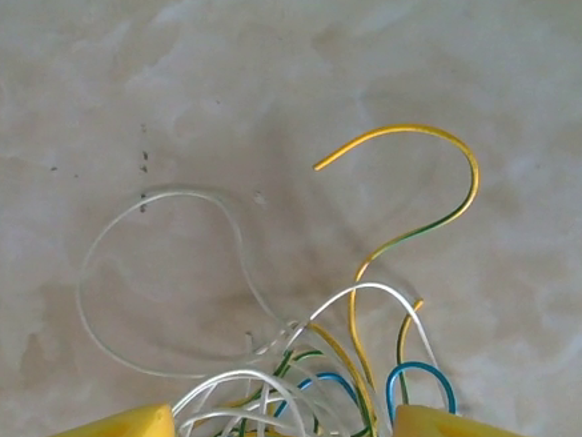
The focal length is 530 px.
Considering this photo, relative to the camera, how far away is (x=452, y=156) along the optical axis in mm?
177

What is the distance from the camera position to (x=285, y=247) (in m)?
0.177

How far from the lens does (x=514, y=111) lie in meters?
0.177

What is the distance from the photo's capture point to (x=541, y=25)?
0.177 meters

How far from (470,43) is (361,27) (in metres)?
0.037

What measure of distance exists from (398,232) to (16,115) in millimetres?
137

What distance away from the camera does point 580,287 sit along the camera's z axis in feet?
0.578

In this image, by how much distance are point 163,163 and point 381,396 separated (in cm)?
10.8

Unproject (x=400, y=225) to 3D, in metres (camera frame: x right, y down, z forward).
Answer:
(0.037, 0.003, 0.177)

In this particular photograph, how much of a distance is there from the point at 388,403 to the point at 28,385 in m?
0.124

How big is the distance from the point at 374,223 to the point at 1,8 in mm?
147

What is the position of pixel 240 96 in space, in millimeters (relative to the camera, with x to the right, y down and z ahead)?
(-17, -41, 178)

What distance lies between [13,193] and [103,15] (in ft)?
0.225

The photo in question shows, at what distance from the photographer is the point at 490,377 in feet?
0.578

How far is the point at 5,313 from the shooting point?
0.584ft

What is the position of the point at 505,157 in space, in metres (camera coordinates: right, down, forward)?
(0.072, -0.020, 0.177)

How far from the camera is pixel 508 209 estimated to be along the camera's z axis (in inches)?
6.96

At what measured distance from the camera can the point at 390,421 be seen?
0.174 m
